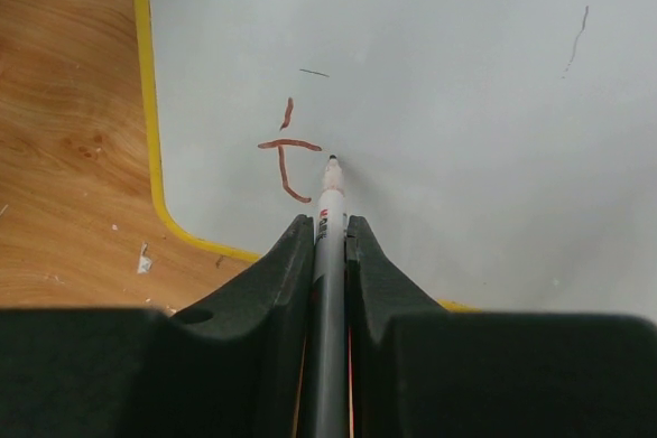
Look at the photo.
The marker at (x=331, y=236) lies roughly 0.8 inches from the fingertips.
